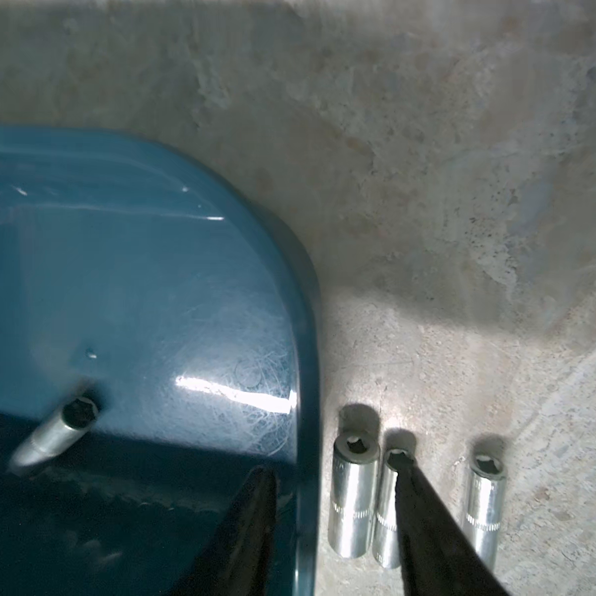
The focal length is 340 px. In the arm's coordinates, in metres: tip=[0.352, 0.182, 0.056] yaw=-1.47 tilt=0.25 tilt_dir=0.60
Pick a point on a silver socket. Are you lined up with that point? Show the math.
Silver socket: pixel (356, 458)
Where the gripper would land: (345, 388)
Offset right in the image ~ 0.006 m
Offset up in the image ~ -0.022 m
Image right, in the arm's axes = (cos(yaw), sin(yaw)) = (cos(-1.47), sin(-1.47)) = (0.101, -0.995)
Image up, in the arm's axes = (-sin(yaw), cos(yaw)) = (0.995, 0.101)
Move = offset right * image right + offset up * image up = 0.006 * (0.101, -0.995) + (-0.022) * (0.995, 0.101) = (-0.021, -0.008) m
Goal = tip + move = (0.352, 0.182) + (-0.021, -0.008) = (0.331, 0.174) m
Length of the move = sqrt((-0.021)**2 + (-0.008)**2) = 0.022 m
Lined up (within 0.02 m)? 0.022 >= 0.02, so no
